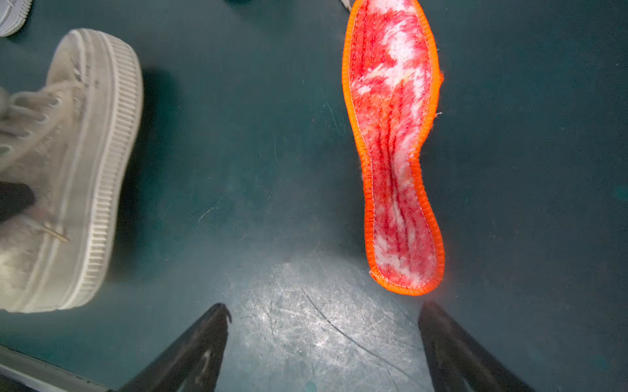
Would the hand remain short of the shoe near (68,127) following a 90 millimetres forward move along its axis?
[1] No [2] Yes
2
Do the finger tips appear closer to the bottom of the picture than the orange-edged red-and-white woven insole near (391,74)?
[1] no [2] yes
2
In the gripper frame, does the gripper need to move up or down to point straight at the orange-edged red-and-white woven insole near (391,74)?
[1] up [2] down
1
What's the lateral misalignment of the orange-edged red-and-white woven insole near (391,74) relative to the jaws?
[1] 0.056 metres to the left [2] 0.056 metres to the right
2
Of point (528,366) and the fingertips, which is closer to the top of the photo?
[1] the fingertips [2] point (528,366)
1
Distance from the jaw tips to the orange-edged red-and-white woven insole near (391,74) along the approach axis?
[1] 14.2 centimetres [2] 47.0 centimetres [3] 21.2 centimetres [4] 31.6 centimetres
1
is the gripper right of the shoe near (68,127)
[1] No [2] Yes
2
